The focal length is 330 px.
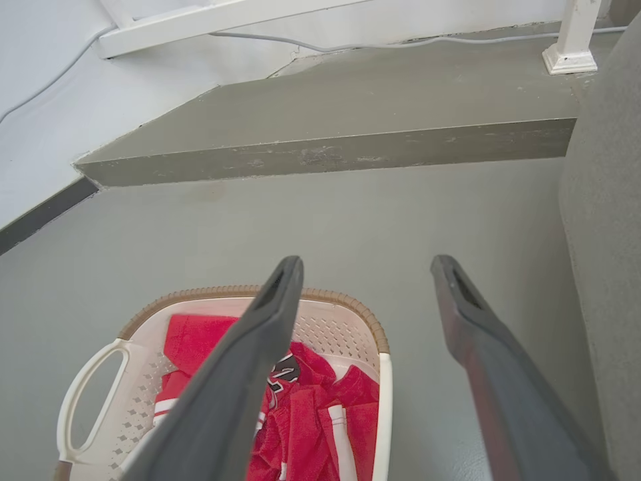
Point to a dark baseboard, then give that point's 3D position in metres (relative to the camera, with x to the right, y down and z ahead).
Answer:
(2, 238), at (-0.721, -0.006, 0.793)

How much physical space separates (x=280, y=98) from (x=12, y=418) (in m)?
0.71

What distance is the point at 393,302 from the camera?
43.0 cm

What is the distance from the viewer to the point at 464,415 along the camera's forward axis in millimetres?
330

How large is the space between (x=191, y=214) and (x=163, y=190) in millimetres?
132

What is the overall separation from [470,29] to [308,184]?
19.27 inches

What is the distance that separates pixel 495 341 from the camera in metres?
0.07

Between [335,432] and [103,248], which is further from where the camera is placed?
[103,248]

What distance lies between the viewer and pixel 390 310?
42.6 centimetres

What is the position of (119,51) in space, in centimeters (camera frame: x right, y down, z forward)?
(-39.1, -36.8, 66.4)

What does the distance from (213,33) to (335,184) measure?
346 millimetres

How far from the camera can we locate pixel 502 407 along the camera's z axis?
5.8cm

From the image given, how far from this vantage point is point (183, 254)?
2.001 feet

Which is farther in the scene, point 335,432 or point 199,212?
point 199,212

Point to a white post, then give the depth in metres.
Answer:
[569,40], 0.460 metres

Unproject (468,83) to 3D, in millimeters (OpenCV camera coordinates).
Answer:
(259, -276, 543)

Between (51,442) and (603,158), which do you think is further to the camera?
(51,442)

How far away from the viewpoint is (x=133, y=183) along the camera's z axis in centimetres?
79.3

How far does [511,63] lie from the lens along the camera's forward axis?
1.774 feet
